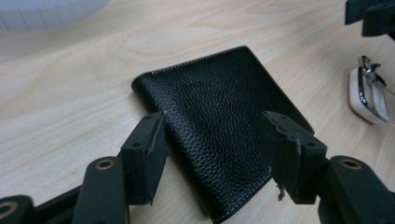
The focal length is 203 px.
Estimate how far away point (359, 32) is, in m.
0.33
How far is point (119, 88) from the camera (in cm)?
13.4
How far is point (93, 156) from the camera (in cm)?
11.0
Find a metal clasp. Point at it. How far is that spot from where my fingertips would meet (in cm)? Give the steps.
Where the fingertips would meet: pixel (214, 125), depth ~ 11.4 cm
Metal clasp: pixel (371, 93), depth ~ 21.9 cm
Forward = object depth - fingertip depth = 21.9 - 11.4 = 10.5 cm
Right of the fingertips ~ 18.0 cm
Down from the fingertips ~ -2.7 cm
Total distance = sqrt(forward**2 + right**2 + down**2) = sqrt(10.5**2 + 18.0**2 + (-2.7)**2) = 21.0 cm
